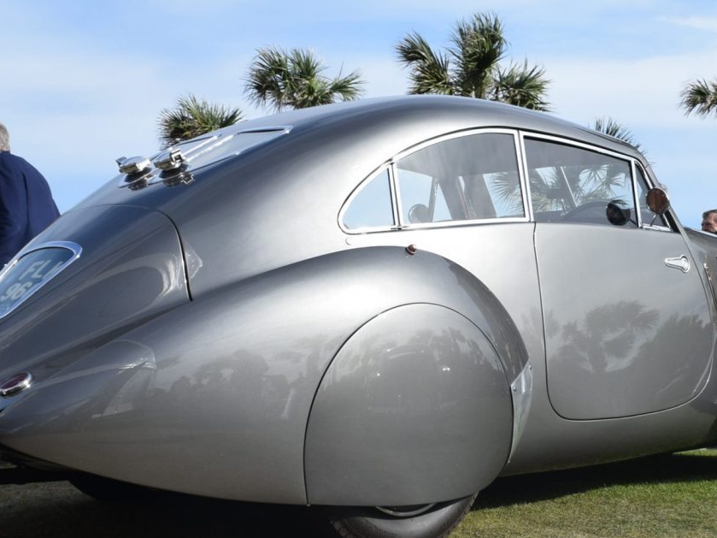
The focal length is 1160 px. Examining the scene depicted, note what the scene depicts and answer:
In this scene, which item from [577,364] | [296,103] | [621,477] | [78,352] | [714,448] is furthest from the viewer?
[296,103]

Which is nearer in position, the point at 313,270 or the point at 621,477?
the point at 313,270

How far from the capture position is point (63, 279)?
12.5 ft

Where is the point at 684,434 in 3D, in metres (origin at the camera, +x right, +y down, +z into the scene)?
(1.46, 0.74, 5.14)

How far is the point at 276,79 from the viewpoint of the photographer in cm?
2647

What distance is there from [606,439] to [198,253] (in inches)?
76.0

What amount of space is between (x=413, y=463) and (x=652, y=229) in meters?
1.87

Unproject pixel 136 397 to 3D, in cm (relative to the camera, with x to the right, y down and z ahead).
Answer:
(-66, 38, 349)

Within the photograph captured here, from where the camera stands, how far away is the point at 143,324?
3619mm

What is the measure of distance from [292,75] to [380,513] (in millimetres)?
23025

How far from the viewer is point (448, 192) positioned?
4339mm

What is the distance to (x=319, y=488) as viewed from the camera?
3.71 m

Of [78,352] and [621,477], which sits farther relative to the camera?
[621,477]

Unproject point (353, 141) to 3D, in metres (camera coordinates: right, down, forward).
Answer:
(-0.02, -0.46, 4.19)

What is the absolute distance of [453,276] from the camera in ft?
13.2

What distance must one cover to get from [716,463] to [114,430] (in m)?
4.32

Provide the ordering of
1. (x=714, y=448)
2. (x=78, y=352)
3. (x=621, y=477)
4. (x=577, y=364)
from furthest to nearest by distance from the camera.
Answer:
(x=714, y=448)
(x=621, y=477)
(x=577, y=364)
(x=78, y=352)

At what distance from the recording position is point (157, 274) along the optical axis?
12.3 ft

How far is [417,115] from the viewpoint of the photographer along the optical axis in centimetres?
440

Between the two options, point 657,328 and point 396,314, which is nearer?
point 396,314

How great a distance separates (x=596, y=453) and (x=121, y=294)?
2111 millimetres

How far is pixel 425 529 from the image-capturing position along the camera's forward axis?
406cm

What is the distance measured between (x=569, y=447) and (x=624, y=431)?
0.34 metres
